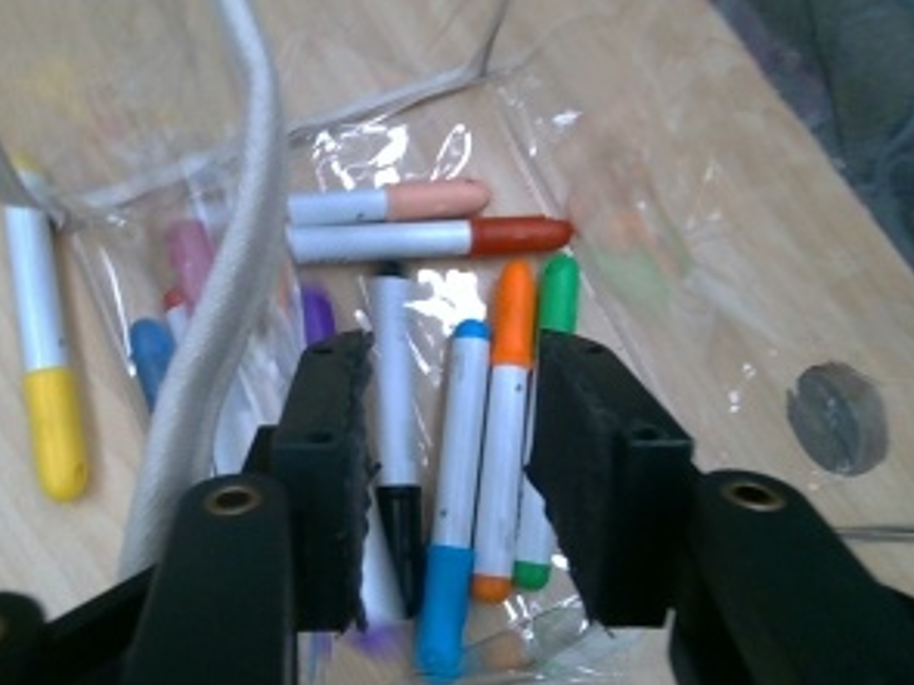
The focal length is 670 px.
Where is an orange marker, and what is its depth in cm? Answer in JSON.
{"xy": [518, 292], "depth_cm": 27.3}
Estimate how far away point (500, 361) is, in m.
0.265
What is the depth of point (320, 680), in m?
0.238
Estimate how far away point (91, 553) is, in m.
0.239
